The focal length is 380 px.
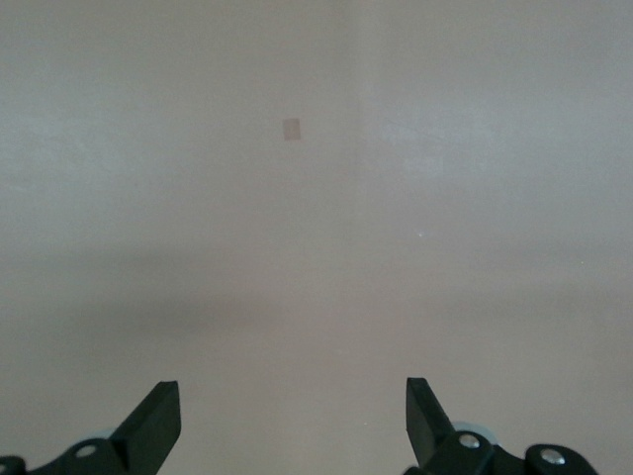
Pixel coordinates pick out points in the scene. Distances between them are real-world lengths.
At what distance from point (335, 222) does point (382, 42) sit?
0.852 ft

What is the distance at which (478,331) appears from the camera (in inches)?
23.77

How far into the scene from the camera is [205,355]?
1.927 feet

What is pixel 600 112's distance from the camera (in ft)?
1.841

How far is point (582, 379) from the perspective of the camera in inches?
24.59

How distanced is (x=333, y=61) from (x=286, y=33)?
0.246ft

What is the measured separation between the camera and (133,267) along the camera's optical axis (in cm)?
56.0

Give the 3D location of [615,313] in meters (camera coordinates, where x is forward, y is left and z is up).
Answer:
(0.611, -0.476, -0.115)

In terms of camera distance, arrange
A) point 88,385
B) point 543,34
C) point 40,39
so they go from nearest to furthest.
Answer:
1. point 40,39
2. point 543,34
3. point 88,385

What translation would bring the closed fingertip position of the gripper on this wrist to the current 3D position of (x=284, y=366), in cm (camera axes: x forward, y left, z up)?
(43.3, 4.5, -13.2)

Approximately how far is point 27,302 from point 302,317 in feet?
1.331

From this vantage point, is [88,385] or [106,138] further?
[88,385]

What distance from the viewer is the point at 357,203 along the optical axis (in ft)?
1.850

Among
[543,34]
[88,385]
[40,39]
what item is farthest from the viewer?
[88,385]

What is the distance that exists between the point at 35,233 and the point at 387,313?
20.84 inches

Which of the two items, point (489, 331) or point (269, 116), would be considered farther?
point (489, 331)

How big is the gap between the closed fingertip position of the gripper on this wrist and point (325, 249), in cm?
41.1

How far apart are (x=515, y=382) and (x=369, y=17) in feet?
1.975

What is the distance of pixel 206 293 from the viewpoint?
0.572m

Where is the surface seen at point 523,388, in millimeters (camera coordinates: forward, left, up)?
(622, -334, -240)

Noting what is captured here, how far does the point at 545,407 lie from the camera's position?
2.063 feet

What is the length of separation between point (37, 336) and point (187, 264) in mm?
252

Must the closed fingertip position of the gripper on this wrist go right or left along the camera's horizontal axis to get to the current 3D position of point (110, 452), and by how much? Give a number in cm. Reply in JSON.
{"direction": "left", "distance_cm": 4.6}

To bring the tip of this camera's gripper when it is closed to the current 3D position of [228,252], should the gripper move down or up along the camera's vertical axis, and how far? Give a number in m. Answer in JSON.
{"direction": "up", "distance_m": 0.046}

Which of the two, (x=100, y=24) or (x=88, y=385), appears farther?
(x=88, y=385)

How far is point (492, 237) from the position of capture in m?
0.582

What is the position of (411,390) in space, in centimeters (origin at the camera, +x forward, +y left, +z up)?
(14.4, -3.5, -5.6)
